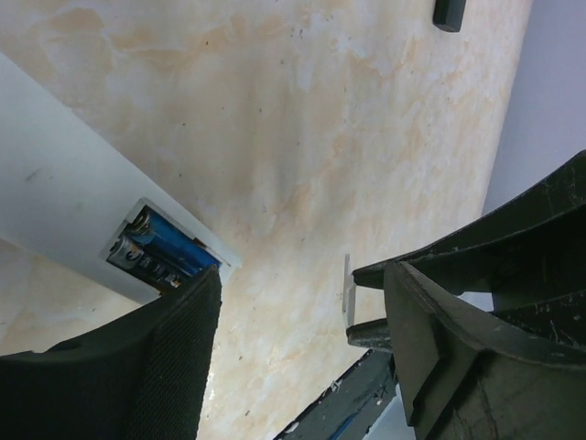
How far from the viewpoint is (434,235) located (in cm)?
48.0

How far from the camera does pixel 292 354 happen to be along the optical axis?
272mm

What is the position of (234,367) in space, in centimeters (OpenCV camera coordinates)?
(-3.2, 8.2, 22.2)

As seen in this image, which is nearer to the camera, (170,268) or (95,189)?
(95,189)

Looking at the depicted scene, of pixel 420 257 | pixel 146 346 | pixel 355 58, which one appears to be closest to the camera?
pixel 146 346

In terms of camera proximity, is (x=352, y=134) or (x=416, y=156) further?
(x=416, y=156)

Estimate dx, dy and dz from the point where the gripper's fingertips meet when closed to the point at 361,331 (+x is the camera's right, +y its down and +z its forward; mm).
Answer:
(27, 34, 39)

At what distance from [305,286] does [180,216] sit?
0.453 feet

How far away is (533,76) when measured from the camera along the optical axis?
0.637m

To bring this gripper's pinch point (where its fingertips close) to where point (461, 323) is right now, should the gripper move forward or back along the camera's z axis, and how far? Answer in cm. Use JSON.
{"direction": "back", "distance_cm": 5.3}

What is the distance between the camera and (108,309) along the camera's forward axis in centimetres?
15.0

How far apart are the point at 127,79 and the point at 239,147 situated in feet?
0.194

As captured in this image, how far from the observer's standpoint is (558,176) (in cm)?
15.0

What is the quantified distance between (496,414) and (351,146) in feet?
0.693

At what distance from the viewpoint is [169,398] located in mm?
90

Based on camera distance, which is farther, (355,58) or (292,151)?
(355,58)

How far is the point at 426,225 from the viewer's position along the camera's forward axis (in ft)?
1.452

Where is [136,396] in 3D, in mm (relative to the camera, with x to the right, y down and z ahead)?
(-28, 32, 72)

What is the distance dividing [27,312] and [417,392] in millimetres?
122

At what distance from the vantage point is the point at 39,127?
0.097 m

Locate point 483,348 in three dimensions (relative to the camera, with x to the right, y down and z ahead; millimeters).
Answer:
(39, 26, 79)

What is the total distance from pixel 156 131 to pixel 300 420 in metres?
0.258

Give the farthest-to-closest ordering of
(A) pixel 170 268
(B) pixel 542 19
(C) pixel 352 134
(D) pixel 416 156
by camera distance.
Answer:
1. (B) pixel 542 19
2. (D) pixel 416 156
3. (C) pixel 352 134
4. (A) pixel 170 268

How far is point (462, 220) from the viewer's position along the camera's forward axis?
0.583 meters

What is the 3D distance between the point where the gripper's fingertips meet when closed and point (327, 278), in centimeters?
13.7

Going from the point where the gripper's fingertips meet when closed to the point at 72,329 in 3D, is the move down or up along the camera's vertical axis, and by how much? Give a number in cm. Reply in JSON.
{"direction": "down", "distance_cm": 1.9}

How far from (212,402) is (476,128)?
46.5 cm
